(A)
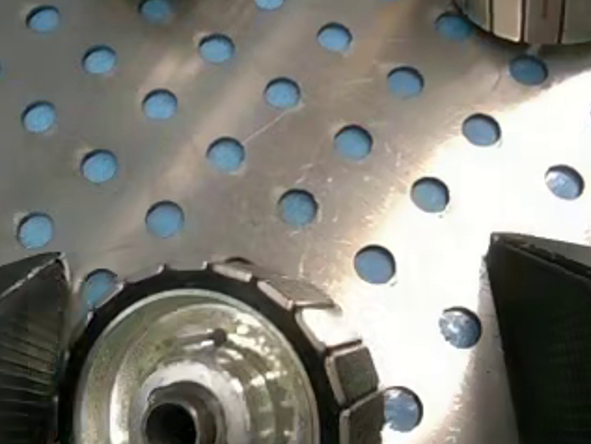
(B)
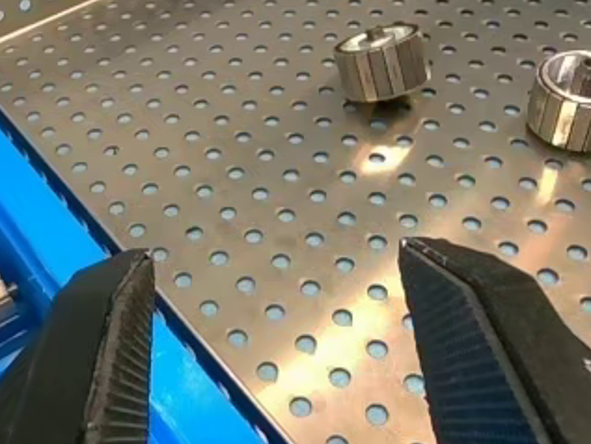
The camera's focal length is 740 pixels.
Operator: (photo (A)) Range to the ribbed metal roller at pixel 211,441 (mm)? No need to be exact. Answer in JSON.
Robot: {"answer_mm": 85}
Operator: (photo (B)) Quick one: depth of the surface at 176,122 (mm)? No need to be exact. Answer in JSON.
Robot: {"answer_mm": 328}
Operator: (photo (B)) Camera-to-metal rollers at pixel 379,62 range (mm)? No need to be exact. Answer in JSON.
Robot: {"answer_mm": 303}
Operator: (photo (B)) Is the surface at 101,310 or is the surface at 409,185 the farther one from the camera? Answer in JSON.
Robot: {"answer": "surface at 409,185"}
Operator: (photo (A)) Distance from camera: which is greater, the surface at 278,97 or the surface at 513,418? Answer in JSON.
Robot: {"answer": "surface at 278,97"}
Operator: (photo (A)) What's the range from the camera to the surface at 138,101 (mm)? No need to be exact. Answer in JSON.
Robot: {"answer_mm": 125}
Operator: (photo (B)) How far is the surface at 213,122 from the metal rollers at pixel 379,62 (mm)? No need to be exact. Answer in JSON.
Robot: {"answer_mm": 78}
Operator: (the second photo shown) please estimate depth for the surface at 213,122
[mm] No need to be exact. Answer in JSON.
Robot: {"answer_mm": 327}
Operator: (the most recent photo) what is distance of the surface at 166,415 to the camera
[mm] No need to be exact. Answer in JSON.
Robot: {"answer_mm": 172}
